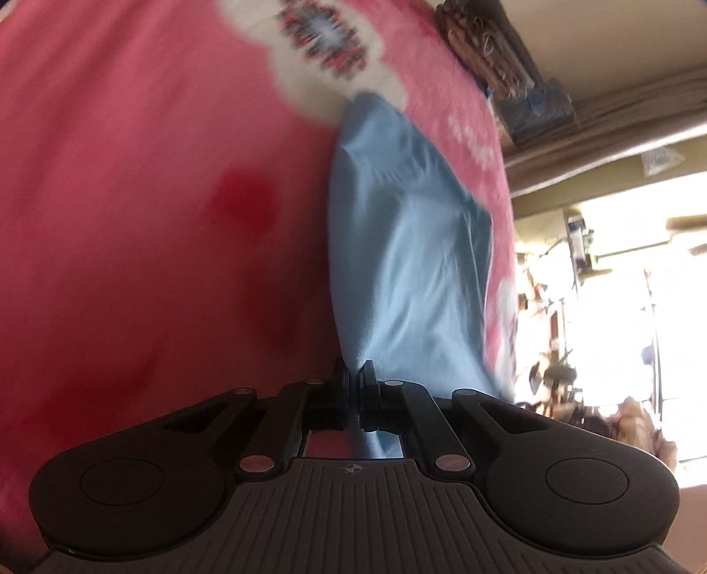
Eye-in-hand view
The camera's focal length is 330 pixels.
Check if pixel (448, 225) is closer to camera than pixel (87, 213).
No
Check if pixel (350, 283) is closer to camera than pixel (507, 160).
Yes
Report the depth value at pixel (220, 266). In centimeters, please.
About 14.6 cm
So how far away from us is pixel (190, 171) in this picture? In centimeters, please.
About 13.8 cm
